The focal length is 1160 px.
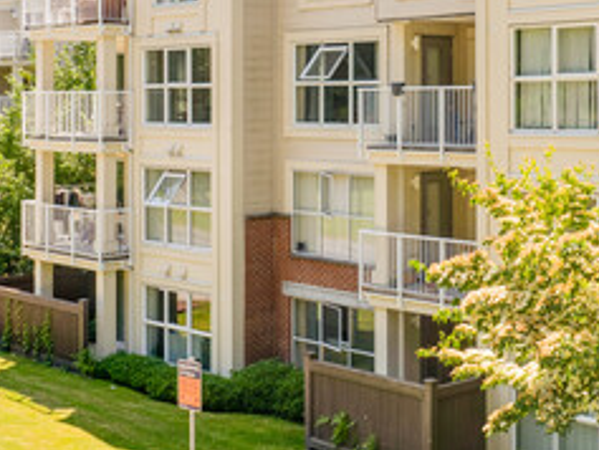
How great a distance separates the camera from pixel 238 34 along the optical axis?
24426 millimetres

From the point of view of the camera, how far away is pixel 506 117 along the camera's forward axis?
60.3 feet

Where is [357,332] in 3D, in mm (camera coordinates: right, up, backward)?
(1185, -2159, -23474)

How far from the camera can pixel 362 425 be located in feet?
63.9

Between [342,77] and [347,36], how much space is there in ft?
2.74

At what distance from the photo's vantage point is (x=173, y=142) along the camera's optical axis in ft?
85.6

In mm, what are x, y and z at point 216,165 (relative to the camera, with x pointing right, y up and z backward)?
(-1765, 1277, -24983)

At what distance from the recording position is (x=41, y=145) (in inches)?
1129

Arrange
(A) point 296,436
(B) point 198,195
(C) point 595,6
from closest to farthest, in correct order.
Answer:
(C) point 595,6
(A) point 296,436
(B) point 198,195

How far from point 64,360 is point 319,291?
704cm

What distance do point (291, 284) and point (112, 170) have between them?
585cm

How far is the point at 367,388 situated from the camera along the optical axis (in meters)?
19.3

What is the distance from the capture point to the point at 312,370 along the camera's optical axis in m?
20.3

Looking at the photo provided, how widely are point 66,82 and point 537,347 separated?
846 inches

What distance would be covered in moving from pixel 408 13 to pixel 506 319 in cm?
922

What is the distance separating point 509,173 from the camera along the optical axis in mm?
18432

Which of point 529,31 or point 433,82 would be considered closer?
point 529,31

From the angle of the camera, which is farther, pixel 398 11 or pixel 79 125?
pixel 79 125

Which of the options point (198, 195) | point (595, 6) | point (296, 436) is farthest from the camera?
point (198, 195)

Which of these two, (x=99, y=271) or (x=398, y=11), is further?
(x=99, y=271)

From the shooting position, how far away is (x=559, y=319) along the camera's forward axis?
44.0 ft

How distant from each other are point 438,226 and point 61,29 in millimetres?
10836

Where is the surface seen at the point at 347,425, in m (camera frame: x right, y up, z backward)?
(0.82, -3.36, -19.54)
